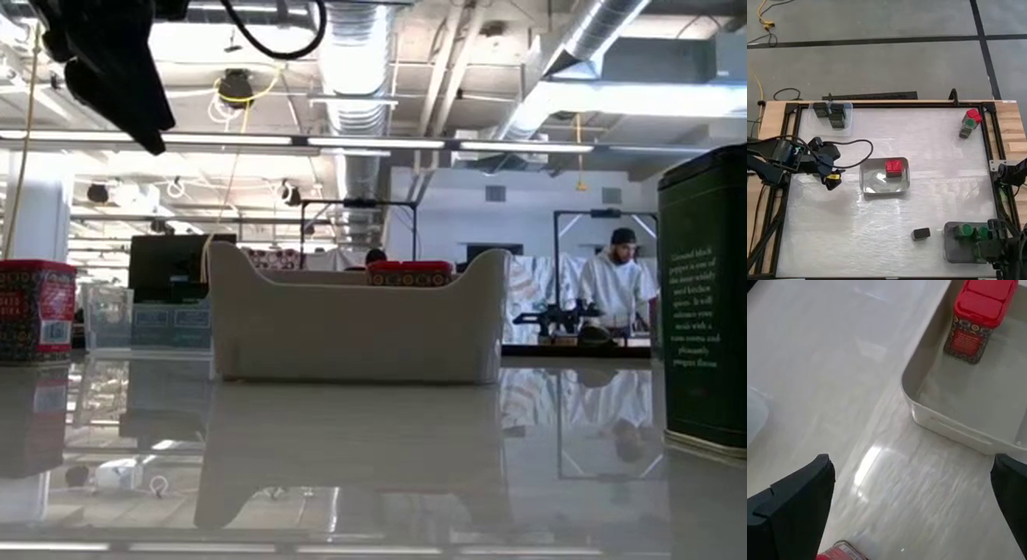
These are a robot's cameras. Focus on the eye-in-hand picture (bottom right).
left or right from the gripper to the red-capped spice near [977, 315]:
Right
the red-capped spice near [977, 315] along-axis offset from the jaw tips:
16 cm
